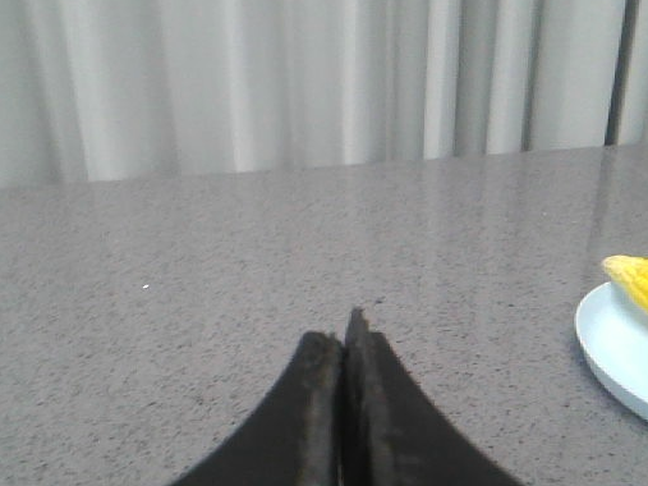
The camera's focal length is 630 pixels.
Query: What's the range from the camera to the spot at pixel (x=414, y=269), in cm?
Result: 51.8 centimeters
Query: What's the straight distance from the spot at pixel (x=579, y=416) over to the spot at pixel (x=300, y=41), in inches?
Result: 21.1 inches
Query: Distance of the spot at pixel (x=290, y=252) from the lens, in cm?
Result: 56.0 centimeters
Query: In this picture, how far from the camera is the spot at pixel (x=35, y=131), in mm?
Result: 746 millimeters
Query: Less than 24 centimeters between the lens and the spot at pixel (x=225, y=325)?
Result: Nope
